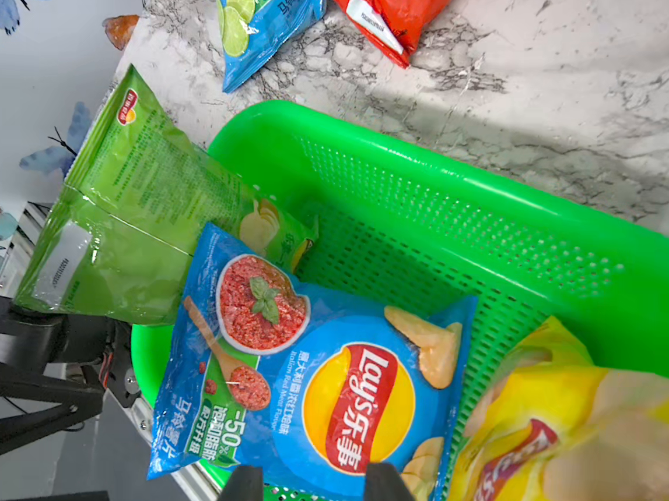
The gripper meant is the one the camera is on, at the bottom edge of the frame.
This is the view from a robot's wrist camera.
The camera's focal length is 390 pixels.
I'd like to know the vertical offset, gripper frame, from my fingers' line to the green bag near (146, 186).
Up by 1.7cm
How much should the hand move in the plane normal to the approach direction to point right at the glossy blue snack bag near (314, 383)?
Right by 0.5cm and down by 7.4cm
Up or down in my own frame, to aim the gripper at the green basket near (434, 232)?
Down
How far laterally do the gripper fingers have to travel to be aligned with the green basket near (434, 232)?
Right by 10.7cm
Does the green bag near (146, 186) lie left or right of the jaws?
Left
